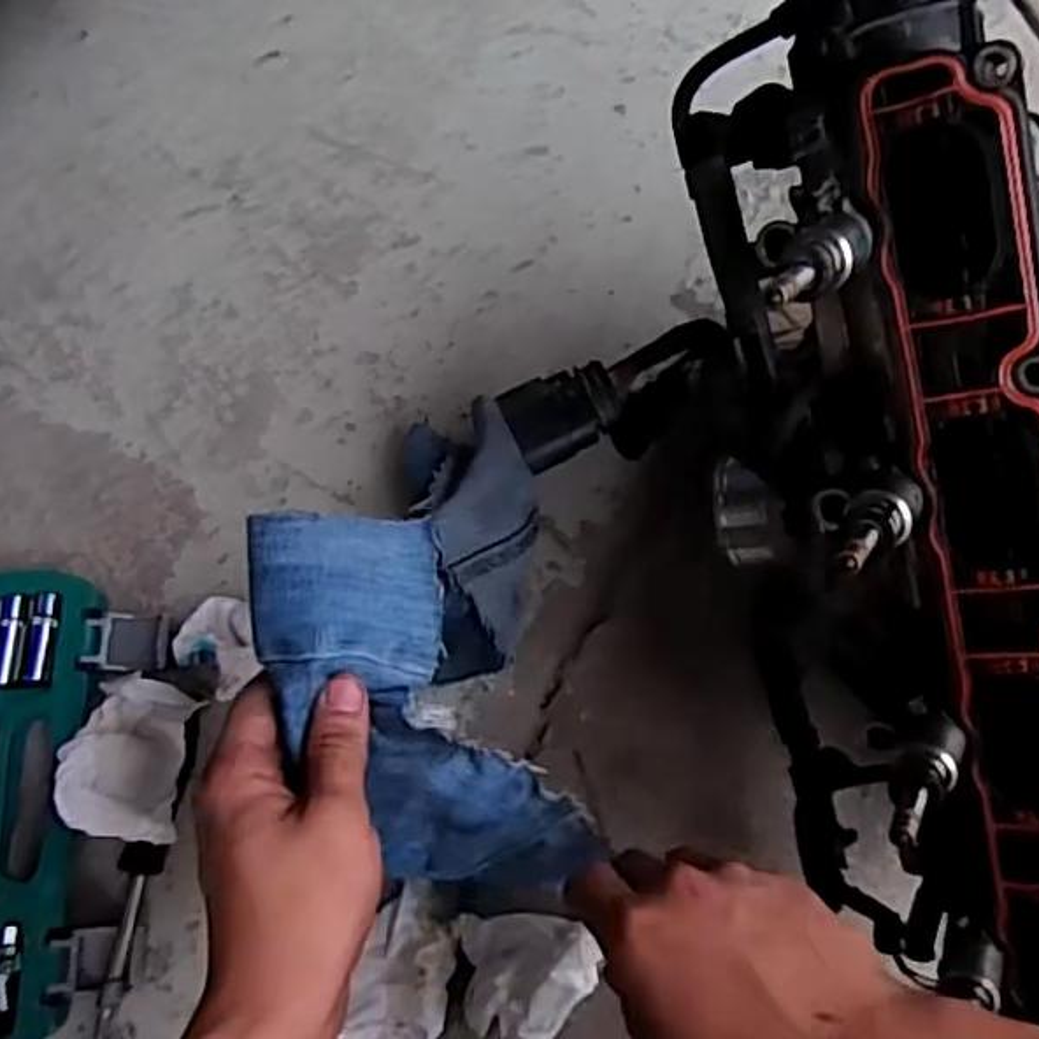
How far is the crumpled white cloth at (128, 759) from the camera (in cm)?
50.2
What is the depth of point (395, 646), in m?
0.378
